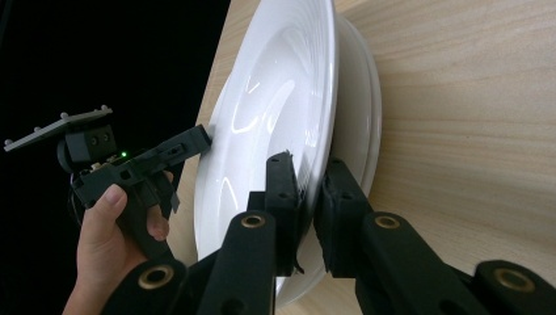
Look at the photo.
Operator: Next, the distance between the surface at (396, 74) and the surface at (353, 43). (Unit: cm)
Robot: 5.2
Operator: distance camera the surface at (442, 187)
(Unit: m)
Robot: 0.134
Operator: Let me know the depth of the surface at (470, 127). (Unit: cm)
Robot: 13.0
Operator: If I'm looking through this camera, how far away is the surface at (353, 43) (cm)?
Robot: 13.2
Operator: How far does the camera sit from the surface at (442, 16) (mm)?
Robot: 153
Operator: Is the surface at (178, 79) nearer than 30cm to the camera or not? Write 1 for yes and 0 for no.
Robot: 0
